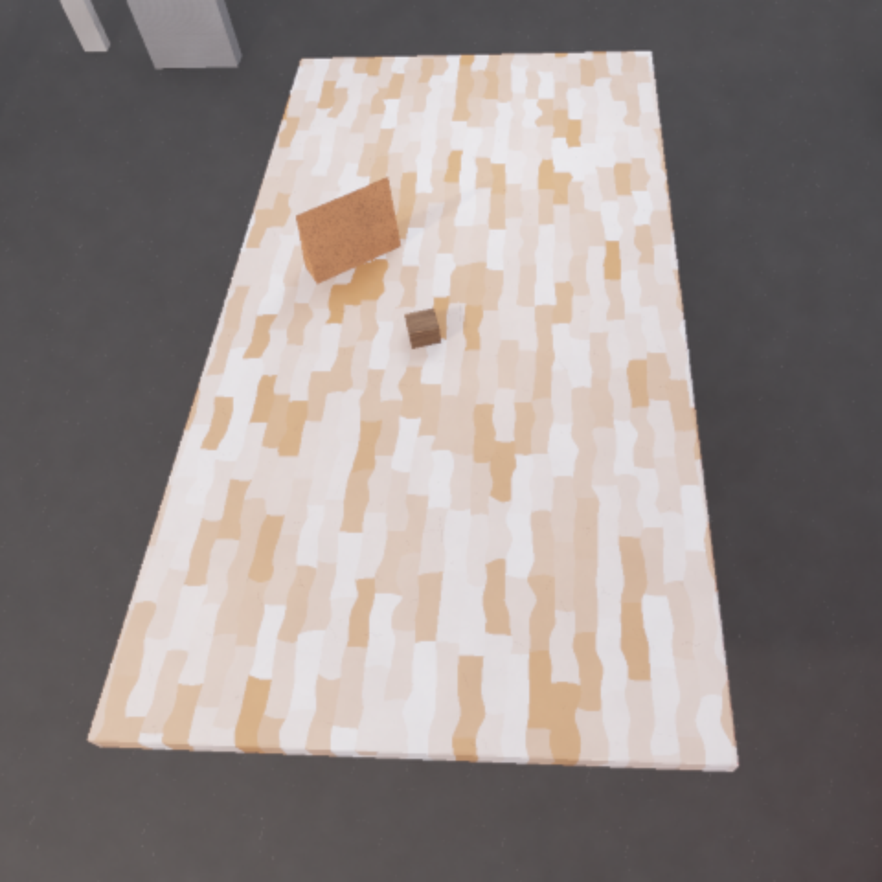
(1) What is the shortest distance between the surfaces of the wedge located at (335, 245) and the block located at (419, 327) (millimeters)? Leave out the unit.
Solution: 148
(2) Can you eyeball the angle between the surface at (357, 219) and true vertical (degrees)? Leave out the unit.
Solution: 0
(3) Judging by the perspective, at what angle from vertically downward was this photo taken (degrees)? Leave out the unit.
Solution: 34
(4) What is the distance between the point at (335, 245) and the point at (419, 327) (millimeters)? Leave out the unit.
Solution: 186
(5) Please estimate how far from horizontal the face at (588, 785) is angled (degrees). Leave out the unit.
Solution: 0
